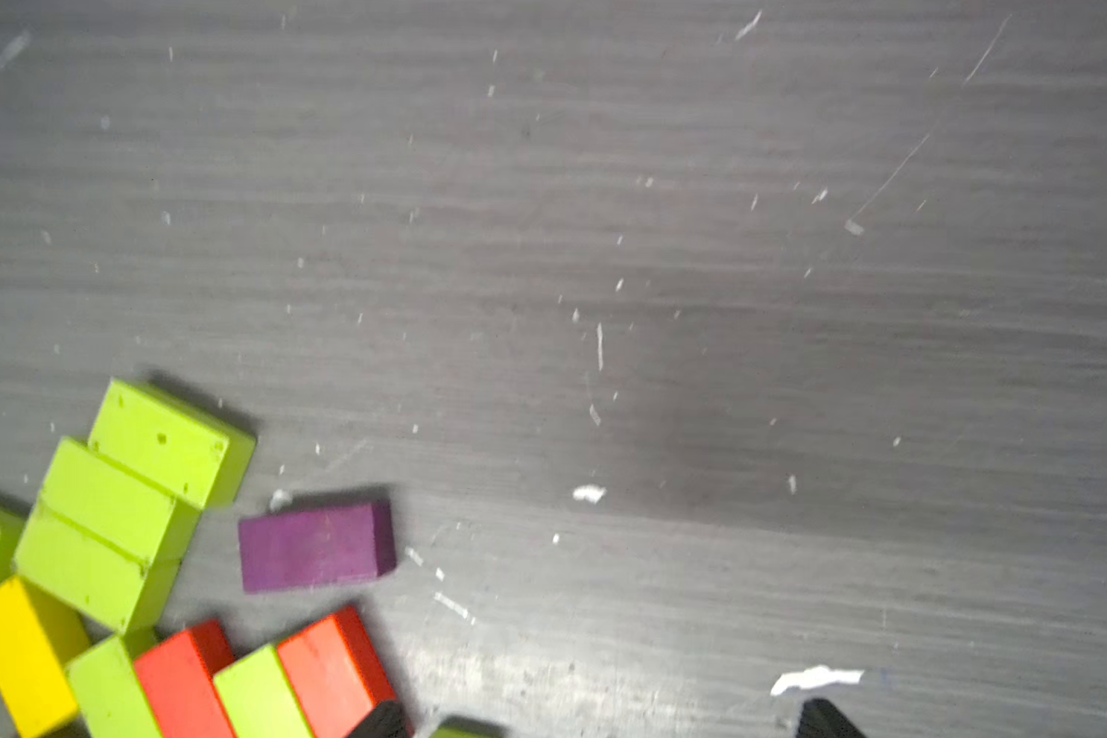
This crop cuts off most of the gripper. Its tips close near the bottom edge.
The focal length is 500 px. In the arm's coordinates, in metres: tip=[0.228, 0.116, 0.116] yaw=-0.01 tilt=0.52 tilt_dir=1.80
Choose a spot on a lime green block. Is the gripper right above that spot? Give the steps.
Lime green block: pixel (157, 436)
Where the gripper would land: (651, 589)
Offset right in the image ≈ -0.204 m
Offset up in the image ≈ 0.055 m
Image right, in the arm's axes = (cos(yaw), sin(yaw)) = (cos(-0.01), sin(-0.01)) = (1.000, -0.010)
Image up, in the arm's axes = (-sin(yaw), cos(yaw)) = (0.010, 1.000)
Move = offset right × image right + offset up × image up = -0.204 × (1.000, -0.010) + 0.055 × (0.010, 1.000) = (-0.203, 0.057) m
New position = tip + move = (0.228, 0.116) + (-0.203, 0.057) = (0.025, 0.173) m
Distance to move = √((-0.203)² + 0.057²) = 0.211 m
Lined up (within 0.02 m)? 0.211 ≥ 0.02, so no
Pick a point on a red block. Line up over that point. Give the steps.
Red block: pixel (177, 669)
Where the gripper would land: (651, 589)
Offset right in the image ≈ -0.192 m
Offset up in the image ≈ -0.034 m
Image right, in the arm's axes = (cos(yaw), sin(yaw)) = (cos(-0.01), sin(-0.01)) = (1.000, -0.010)
Image up, in the arm's axes = (-sin(yaw), cos(yaw)) = (0.010, 1.000)
Move = offset right × image right + offset up × image up = -0.192 × (1.000, -0.010) + (-0.034) × (0.010, 1.000) = (-0.192, -0.032) m
New position = tip + move = (0.228, 0.116) + (-0.192, -0.032) = (0.036, 0.084) m
Distance to move = √((-0.192)² + (-0.032)²) = 0.195 m
Lined up before moving (within 0.02 m)? 0.195 ≥ 0.02, so no
